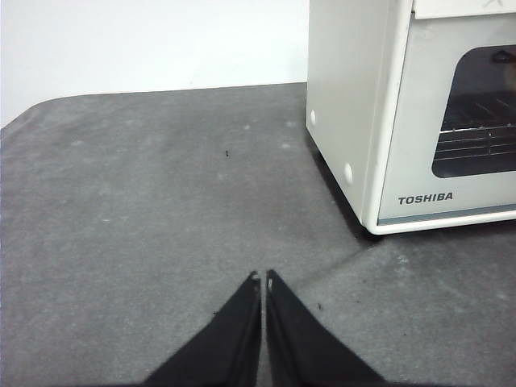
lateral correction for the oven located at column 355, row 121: right
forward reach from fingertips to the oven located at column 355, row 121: 0.160 m
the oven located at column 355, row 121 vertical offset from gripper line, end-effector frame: 0.027 m up
